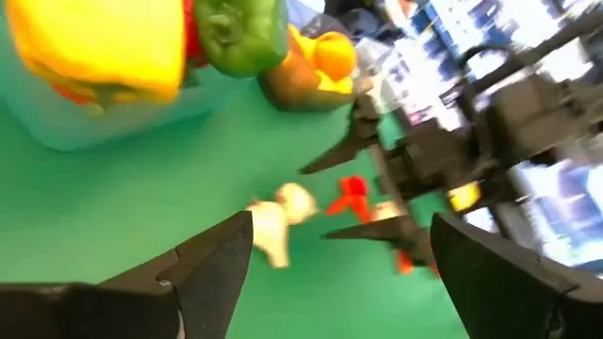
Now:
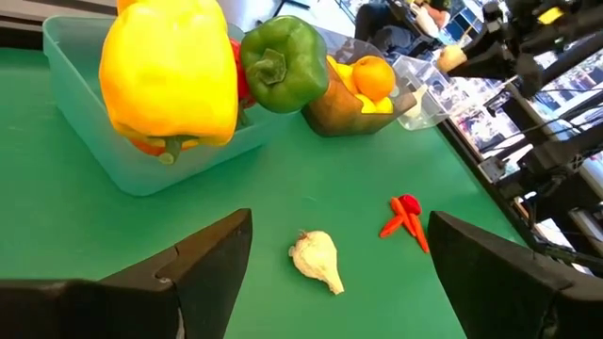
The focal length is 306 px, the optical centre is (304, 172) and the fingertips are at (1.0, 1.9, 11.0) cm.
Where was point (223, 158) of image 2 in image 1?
[166, 120]
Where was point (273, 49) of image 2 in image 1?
[230, 5]
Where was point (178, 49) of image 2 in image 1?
out of view
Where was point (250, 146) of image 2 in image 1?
[198, 110]
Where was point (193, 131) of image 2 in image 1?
[128, 81]
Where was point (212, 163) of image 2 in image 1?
[153, 123]
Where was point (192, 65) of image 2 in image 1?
[129, 3]
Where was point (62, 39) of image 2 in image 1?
out of view
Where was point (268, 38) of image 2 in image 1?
out of view
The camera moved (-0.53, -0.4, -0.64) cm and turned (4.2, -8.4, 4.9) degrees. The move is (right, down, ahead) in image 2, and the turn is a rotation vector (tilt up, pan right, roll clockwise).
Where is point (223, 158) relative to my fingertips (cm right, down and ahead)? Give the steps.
Match in image 1: (166, 120)
Lens distortion: small
With the camera's turn undone = (166, 120) rotated by (-4.2, 8.4, -4.9) degrees = (215, 154)
Disparity in x = 215 - 223 = -8 px, too small to triangulate
Estimated depth ≈ 28.8 cm
Right of the camera = (x - centre x) × depth / focal length = (223 - 304) × 28.8 / 306 = -7.6 cm
Down from the camera = (y - centre y) × depth / focal length = (158 - 172) × 28.8 / 306 = -1.3 cm
From the fingertips = (right, down, depth) - fingertips = (-7.6, -1.3, 28.8) - (1.0, 1.9, 11.0) = (-8.6, -3.2, 17.8) cm
Would the fingertips close on that exact spot? no
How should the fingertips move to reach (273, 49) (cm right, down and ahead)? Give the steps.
Match in image 1: (230, 5)
Lens distortion: small
With the camera's turn undone = (230, 5) rotated by (-4.2, 8.4, -4.9) degrees = (266, 42)
Disparity in x = 266 - 273 = -7 px, too small to triangulate
Estimated depth ≈ 24.4 cm
Right of the camera = (x - centre x) × depth / focal length = (273 - 304) × 24.4 / 306 = -2.5 cm
Down from the camera = (y - centre y) × depth / focal length = (49 - 172) × 24.4 / 306 = -9.8 cm
From the fingertips = (right, down, depth) - fingertips = (-2.5, -9.8, 24.4) - (1.0, 1.9, 11.0) = (-3.5, -11.7, 13.4) cm
Would the fingertips close on that exact spot? no
